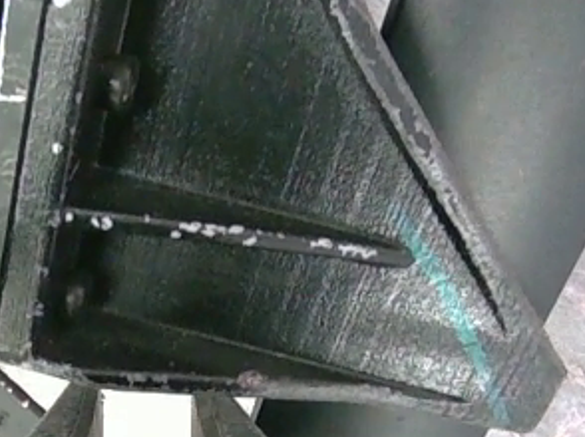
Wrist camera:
More than 6 centimeters between the camera and point (494, 318)? Reply YES or NO.
YES
Checking: how far is point (126, 165) from my camera right now, in cm?
10.3 centimeters
How far away does point (468, 243) sit from the point where this was shot, in cm?
10.9 centimeters
Estimate how far from the lens point (203, 229) is. (Unit: cm)
9.9 centimeters
Could you estimate how far point (392, 36) is from the camera, in cm?
10.9 centimeters
How far is point (494, 318) to point (203, 229), in cm?
4.4 centimeters
Which of the two, point (323, 372) or point (26, 36), is further from the camera?
Point (323, 372)
